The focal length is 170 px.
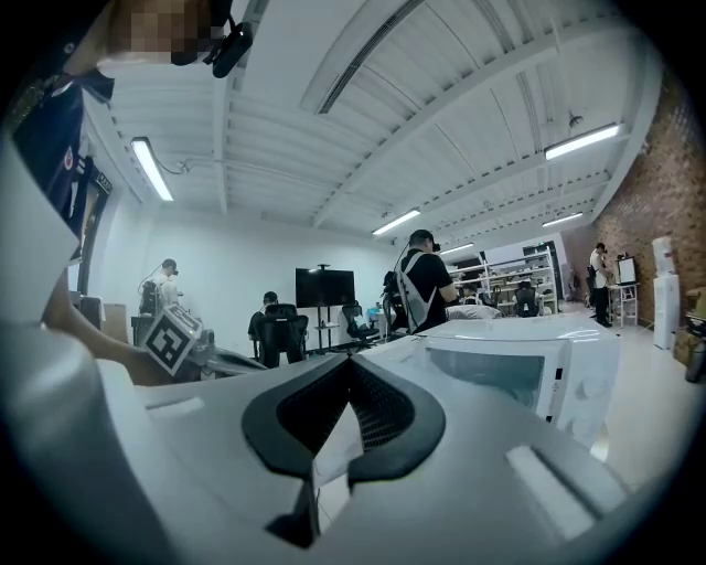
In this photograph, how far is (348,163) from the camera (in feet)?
7.102

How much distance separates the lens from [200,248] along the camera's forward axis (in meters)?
2.516

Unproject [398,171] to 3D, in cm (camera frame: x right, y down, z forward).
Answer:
(72.0, -165.3, 229.4)

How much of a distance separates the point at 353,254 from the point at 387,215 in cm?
131.0

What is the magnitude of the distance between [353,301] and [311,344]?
4.092 ft

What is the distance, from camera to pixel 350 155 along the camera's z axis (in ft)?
6.534

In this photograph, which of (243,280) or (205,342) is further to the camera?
(243,280)

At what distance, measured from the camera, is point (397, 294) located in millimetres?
1146

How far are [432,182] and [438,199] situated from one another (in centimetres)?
56.6

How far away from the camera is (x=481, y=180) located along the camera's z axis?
2.230 meters

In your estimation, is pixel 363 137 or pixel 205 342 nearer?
pixel 205 342

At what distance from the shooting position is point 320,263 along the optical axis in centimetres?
376.2

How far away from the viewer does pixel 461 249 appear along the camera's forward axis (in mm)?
4525

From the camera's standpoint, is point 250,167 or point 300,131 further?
point 250,167

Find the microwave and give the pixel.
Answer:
[519,370]

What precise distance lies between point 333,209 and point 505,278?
5.063m

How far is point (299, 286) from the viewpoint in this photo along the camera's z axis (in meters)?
2.967

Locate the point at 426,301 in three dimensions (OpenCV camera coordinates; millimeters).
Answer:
(492, 161, 1051)
